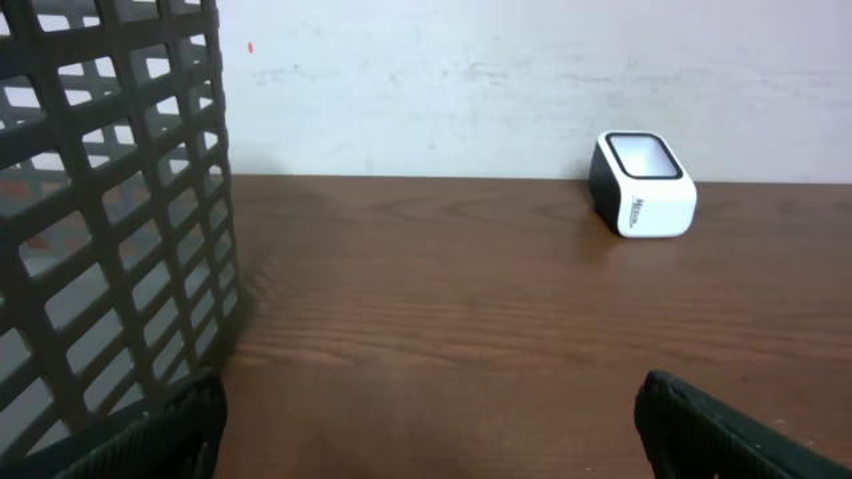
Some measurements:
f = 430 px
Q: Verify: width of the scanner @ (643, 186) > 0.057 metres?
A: yep
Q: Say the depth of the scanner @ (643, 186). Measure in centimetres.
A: roughly 45.3 centimetres
